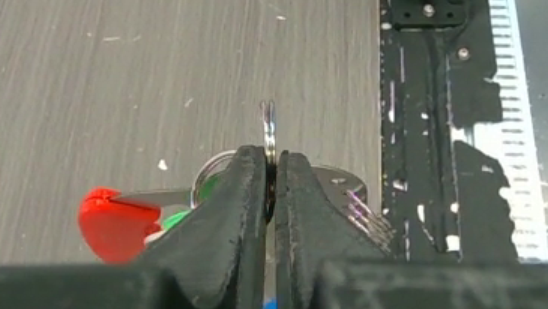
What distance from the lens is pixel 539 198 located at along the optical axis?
529 millimetres

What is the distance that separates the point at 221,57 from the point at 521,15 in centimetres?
28.8

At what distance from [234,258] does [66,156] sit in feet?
1.767

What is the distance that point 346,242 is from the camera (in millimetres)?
92

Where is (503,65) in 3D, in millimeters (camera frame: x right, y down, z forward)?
(208, -81, 581)

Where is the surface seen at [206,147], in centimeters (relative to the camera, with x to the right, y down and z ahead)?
(-6.0, -0.7, 58.2)

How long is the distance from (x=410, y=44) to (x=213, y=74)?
18.7 cm

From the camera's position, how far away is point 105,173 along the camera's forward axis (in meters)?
0.582

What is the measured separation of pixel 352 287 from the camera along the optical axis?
3.6 cm

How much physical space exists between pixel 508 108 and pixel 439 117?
6.0 centimetres

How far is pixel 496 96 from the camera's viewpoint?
1.865 feet

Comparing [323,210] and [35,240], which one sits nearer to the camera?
[323,210]

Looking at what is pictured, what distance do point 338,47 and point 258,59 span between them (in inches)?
3.01

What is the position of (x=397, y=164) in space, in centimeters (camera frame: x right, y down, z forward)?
(10.5, 0.7, 55.5)

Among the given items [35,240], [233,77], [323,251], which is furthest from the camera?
[233,77]

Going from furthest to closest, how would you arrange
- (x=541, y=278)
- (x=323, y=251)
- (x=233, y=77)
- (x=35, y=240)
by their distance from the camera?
1. (x=233, y=77)
2. (x=35, y=240)
3. (x=323, y=251)
4. (x=541, y=278)

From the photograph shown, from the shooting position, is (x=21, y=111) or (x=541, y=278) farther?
(x=21, y=111)

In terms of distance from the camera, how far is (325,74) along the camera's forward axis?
23.58 inches

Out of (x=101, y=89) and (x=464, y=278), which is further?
(x=101, y=89)

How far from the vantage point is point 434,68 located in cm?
58.8

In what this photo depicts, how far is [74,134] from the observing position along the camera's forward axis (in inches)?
23.70

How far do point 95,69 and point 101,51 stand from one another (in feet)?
0.069

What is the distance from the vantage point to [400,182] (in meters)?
0.548
